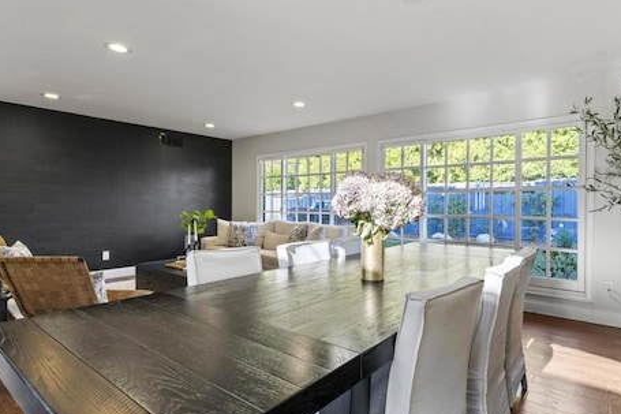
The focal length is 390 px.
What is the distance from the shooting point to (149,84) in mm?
4219

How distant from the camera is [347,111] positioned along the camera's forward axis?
16.9 feet

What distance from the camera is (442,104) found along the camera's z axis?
456 centimetres

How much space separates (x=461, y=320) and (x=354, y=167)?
4.51 m

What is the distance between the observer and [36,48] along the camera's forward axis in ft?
11.0

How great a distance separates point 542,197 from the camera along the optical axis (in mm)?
3846

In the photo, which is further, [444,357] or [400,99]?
[400,99]

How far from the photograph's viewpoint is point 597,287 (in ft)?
11.4

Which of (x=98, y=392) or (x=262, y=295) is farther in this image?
(x=262, y=295)

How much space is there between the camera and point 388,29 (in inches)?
108

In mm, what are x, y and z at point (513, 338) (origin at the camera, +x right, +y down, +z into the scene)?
(1131, 726, 2050)

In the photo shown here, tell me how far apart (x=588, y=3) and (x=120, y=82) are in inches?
163

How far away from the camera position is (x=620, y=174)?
3242 millimetres

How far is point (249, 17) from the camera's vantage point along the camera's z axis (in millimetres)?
2670

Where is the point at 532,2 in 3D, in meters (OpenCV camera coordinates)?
(1.37, -1.26, 2.28)

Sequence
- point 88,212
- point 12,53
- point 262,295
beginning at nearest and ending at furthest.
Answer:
point 262,295
point 12,53
point 88,212

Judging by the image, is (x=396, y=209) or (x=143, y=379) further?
(x=396, y=209)

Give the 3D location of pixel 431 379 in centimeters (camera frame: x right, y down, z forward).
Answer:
(39, 55, 121)

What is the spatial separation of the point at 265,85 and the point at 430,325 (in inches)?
139

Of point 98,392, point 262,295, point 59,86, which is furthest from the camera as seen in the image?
point 59,86

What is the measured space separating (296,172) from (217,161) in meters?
1.69

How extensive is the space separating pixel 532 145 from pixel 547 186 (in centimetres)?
46

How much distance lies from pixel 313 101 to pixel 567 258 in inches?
129
